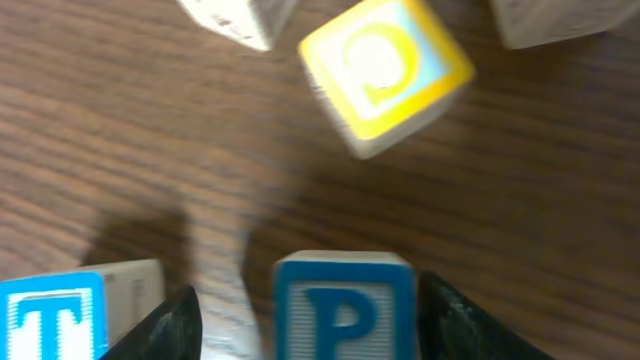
what depth is the spot at <497, 68> at
Use m. No need to be exact. Answer: 0.12 metres.
what depth is the spot at <187, 269> at
Use m. No need to be exact. Answer: 0.12 metres.
what depth is the spot at <461, 128> at
Use m. No need to be exact. Answer: 0.12 metres.
what depth is the spot at <567, 206> at
Use m. No need to be exact. Answer: 0.11 metres.
what depth is the spot at <221, 188> at
Use m. No need to be exact. Answer: 0.12 metres.
